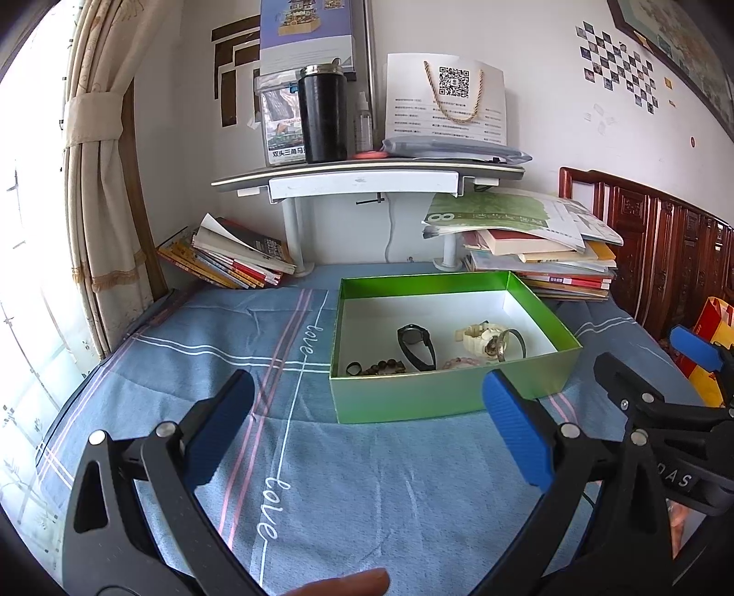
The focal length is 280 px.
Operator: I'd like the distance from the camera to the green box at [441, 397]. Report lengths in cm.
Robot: 25.6
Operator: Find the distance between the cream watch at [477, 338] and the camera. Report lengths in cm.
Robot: 34.0
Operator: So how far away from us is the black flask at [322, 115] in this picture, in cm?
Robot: 34.7
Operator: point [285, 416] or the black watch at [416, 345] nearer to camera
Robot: point [285, 416]
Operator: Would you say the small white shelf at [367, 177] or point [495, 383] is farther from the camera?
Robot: small white shelf at [367, 177]
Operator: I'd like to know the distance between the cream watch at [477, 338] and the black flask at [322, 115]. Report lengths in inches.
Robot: 14.8
